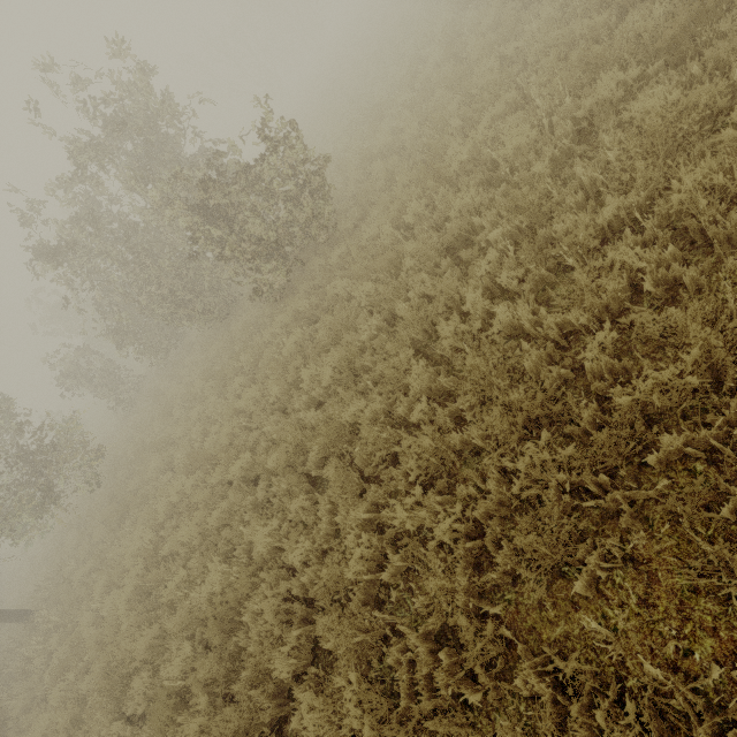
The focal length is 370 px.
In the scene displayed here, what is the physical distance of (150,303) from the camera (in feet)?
45.5

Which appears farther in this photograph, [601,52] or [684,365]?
[601,52]

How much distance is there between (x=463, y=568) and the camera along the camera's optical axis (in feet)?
11.7

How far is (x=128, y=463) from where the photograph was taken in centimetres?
1384

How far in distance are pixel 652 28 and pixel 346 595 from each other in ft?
27.3

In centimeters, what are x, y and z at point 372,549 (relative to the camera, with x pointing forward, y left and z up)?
(409, -4, -201)

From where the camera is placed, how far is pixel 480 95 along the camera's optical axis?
25.8 ft

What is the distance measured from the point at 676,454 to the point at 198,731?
6016mm

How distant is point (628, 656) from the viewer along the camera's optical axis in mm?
2611

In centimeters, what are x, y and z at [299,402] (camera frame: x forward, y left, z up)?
(702, 130, -65)

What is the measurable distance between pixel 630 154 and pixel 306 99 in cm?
3293

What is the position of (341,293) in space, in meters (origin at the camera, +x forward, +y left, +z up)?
(8.00, 0.59, 1.64)

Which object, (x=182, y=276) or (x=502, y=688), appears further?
(x=182, y=276)

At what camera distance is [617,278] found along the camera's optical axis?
11.8ft

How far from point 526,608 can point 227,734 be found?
12.8 ft

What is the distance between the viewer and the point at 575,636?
9.40 ft

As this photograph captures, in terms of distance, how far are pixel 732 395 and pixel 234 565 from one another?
6.71 m

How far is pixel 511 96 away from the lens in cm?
675

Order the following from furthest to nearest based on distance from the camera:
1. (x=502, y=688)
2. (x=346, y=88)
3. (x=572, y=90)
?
1. (x=346, y=88)
2. (x=572, y=90)
3. (x=502, y=688)

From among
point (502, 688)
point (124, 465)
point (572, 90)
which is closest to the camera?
point (502, 688)

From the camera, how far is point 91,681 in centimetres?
773

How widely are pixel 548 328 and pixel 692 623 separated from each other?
2713 millimetres

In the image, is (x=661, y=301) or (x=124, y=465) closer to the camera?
(x=661, y=301)
